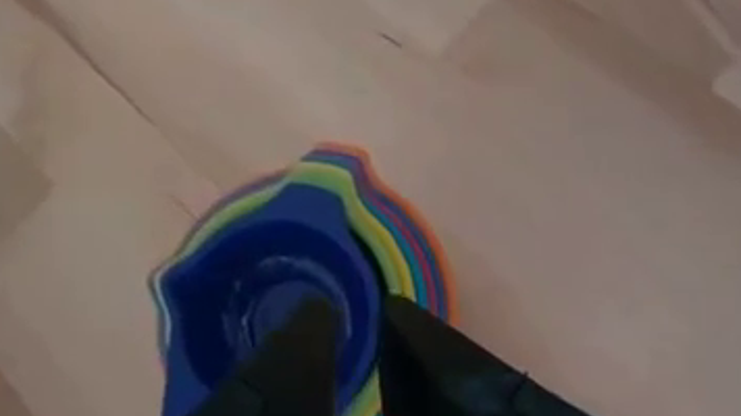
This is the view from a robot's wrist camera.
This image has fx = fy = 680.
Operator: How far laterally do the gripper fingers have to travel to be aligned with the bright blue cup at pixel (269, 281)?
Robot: left by 0.02 m
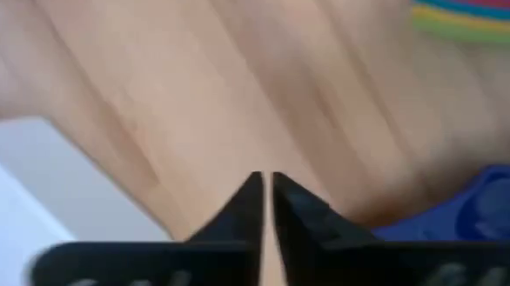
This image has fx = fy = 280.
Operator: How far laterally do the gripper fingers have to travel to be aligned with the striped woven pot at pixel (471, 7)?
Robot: right by 0.08 m
